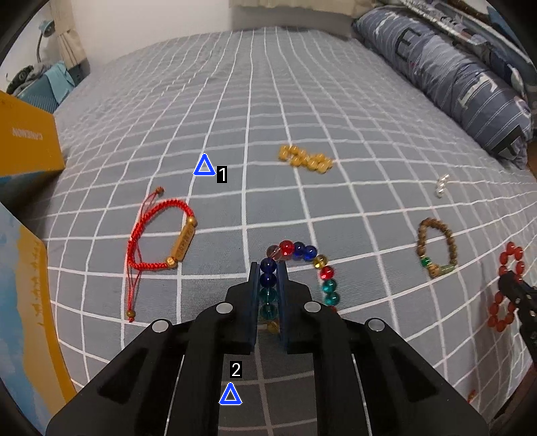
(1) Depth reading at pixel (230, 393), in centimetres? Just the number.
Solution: 9.3
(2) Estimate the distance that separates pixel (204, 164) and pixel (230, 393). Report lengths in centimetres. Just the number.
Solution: 20.2
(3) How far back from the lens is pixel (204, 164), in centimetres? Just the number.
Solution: 20.1
